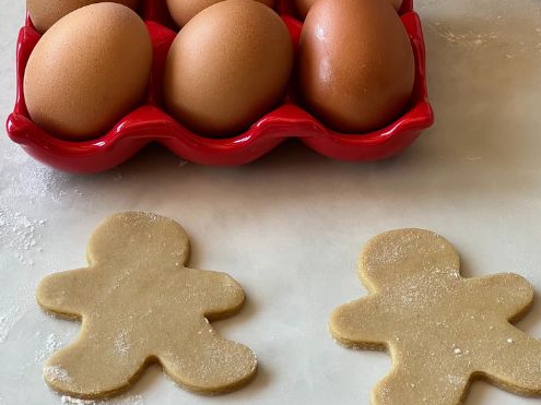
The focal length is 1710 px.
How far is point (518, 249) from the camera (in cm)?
64.6
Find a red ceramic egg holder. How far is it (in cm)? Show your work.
Position in the image: (220, 147)
Edges: (10, 115), (423, 85)
Apparent span = √((423 − 10)² + (115 − 85)²) = 414 px
Actual span ≈ 15.9 cm
Depth = focal length × actual span ÷ apparent span = 1710 × 15.9 ÷ 414 = 65.7 cm
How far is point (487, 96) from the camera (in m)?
0.71
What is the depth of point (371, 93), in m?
0.65
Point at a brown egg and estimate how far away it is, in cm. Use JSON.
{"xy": [354, 60], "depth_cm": 64.5}
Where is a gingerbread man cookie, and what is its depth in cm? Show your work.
Position in the image: (142, 312)
Edges: (39, 284), (251, 352)
Apparent span = √((251 − 39)² + (352 − 284)²) = 223 px
Actual span ≈ 8.0 cm
Depth = focal length × actual span ÷ apparent span = 1710 × 8.0 ÷ 223 = 61.3 cm
